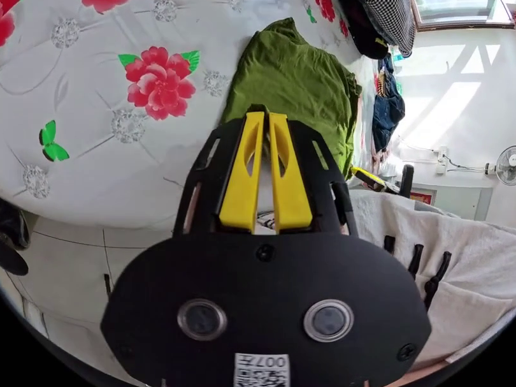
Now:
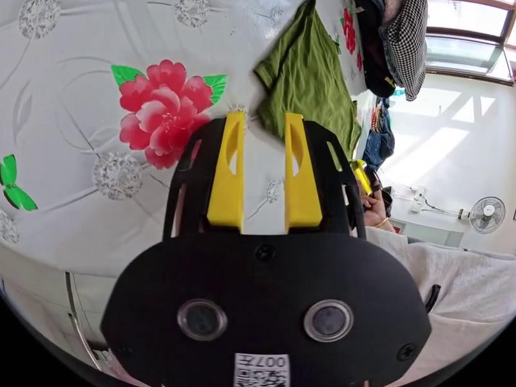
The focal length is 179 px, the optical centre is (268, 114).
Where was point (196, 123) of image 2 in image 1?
[180, 87]
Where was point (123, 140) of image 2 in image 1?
[130, 101]
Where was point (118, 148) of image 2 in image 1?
[127, 106]
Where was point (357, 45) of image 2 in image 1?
[337, 13]
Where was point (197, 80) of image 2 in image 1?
[177, 56]
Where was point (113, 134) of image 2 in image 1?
[123, 97]
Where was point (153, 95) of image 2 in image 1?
[147, 70]
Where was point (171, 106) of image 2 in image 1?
[160, 76]
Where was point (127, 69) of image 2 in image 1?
[128, 56]
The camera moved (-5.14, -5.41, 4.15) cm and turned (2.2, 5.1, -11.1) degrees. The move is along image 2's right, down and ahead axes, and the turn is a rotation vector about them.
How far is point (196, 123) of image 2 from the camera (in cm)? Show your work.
Match in image 1: (180, 87)
Lens distortion: too large to triangulate
Estimated depth ~ 14.5 cm
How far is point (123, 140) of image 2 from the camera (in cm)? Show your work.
Match in image 1: (130, 101)
Lens distortion: too large to triangulate
Estimated depth ~ 9.7 cm
